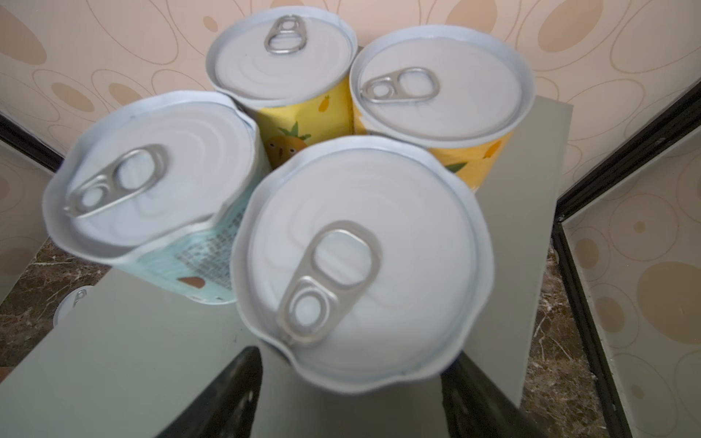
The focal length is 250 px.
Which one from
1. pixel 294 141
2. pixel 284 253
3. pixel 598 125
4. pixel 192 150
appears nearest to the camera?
pixel 284 253

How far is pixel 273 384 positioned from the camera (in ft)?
0.361

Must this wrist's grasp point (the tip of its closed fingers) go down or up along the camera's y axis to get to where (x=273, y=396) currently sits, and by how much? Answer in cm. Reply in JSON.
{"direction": "down", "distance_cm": 2.3}

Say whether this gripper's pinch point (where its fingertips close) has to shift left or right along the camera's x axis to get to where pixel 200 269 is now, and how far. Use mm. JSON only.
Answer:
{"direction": "left", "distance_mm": 55}

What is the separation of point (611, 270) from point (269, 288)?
25.08 inches

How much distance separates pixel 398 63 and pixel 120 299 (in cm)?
18.2

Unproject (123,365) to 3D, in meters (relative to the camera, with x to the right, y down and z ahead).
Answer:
(-0.108, 0.066, 0.117)

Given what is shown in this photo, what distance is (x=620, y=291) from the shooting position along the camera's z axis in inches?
17.09

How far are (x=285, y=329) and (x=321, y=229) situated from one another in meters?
0.028

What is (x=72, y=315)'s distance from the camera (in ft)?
0.422

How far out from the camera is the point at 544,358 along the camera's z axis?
40.7 centimetres

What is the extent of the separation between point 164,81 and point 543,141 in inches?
21.10

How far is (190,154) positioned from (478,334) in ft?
0.470

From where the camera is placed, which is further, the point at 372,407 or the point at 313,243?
the point at 372,407

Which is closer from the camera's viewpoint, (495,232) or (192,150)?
(192,150)

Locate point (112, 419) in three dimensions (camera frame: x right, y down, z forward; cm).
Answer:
(-10.4, 8.3, 10.7)

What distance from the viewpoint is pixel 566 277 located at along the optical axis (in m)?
0.486

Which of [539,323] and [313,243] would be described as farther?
[539,323]

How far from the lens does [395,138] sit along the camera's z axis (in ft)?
0.302

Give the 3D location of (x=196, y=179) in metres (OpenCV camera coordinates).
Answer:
(-0.056, -0.013, 0.089)

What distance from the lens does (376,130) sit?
97mm

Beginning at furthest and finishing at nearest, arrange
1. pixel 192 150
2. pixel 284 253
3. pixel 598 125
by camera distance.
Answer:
pixel 598 125, pixel 192 150, pixel 284 253

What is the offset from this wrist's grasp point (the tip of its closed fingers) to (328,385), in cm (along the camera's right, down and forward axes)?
(-0.4, -1.4, -3.8)

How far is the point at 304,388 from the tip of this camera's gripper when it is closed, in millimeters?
32

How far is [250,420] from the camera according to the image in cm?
8.4

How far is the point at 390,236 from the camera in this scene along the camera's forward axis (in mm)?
73

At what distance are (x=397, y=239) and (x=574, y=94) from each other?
45.6 centimetres
